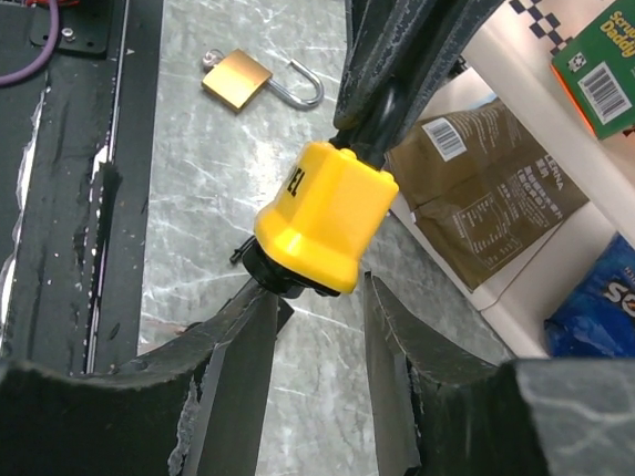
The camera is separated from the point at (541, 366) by 3.3 cm.
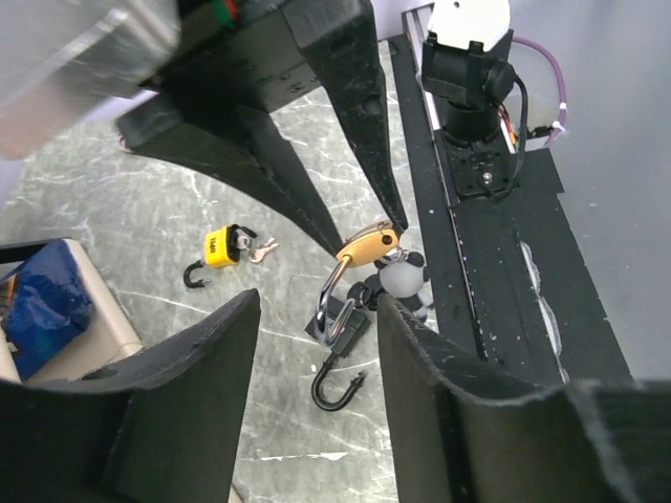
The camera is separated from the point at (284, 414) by 42.1 cm.
